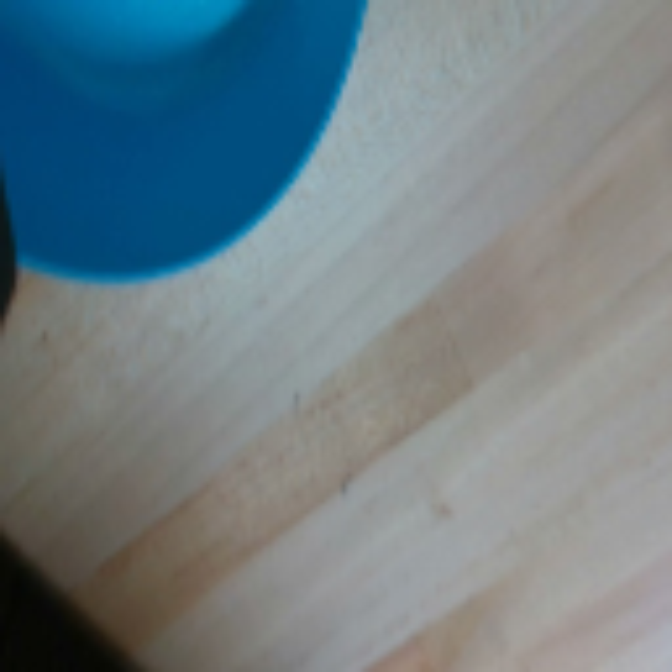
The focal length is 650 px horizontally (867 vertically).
depth from camera for the point at (118, 485)
Report lengths in mm.
=> 226
depth from camera for the point at (454, 49)
Report lengths in mm.
=> 170
depth from camera for the point at (648, 370)
Report lengths in mm.
=> 218
depth from camera for the point at (354, 412)
Report lengths in mm.
=> 218
depth from camera for the point at (448, 585)
Report lengths in mm.
=> 258
depth from camera for the point at (574, 249)
Report lengths in mm.
=> 198
Please tell me the depth of the point at (118, 343) as seen from the camera. Report lengths in mm.
=> 201
